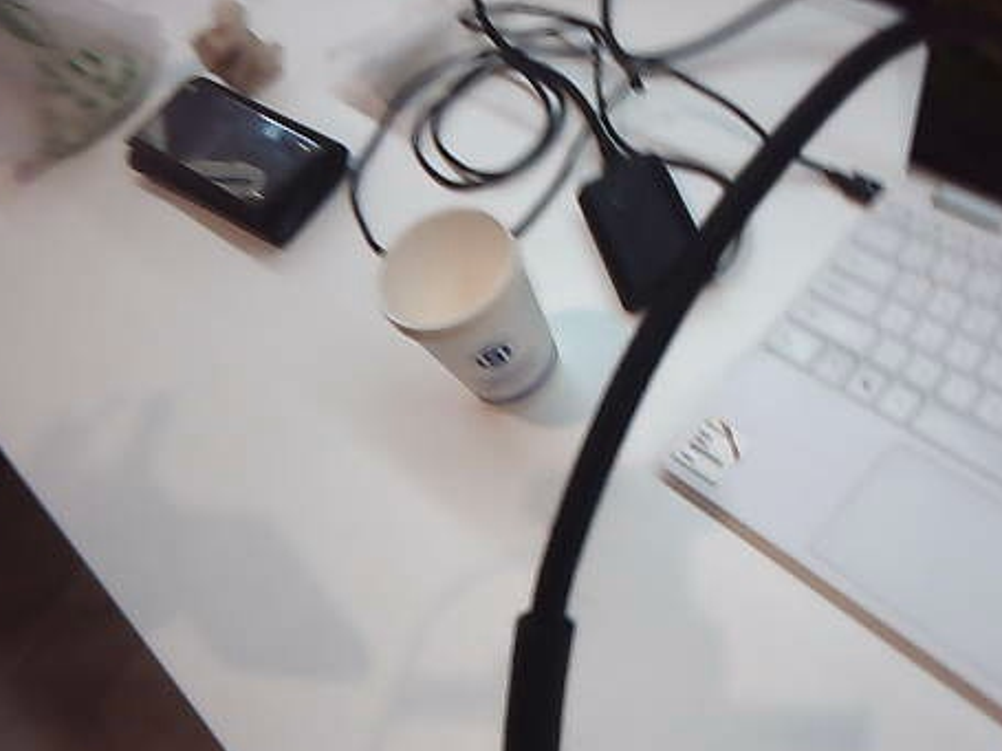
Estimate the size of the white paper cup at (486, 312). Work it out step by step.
Real size ≈ 10.2 cm
Edges: (406, 232), (548, 374)
Size in the image = √((548 - 406)² + (374 - 232)²) = 201 px
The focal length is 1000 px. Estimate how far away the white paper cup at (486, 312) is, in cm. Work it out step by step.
Depth = focal length × real size / size in the image = 1000 × 10.2 / 201 = 50.7 cm
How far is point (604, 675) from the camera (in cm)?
47.4
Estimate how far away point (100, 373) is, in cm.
67.3
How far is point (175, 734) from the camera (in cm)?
143.2
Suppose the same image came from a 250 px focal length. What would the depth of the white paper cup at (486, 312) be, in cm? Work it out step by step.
Depth = focal length × real size / size in the image = 250 × 10.2 / 201 = 12.7 cm
